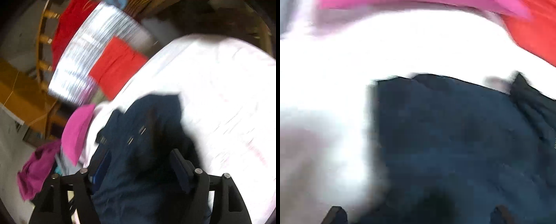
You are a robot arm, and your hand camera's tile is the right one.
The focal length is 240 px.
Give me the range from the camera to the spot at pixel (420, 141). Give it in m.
Approx. 0.202 m
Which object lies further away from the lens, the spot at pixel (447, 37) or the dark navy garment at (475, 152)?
The spot at pixel (447, 37)
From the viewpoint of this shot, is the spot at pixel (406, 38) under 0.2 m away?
Nope
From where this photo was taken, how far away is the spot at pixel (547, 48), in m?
Approx. 0.644 m
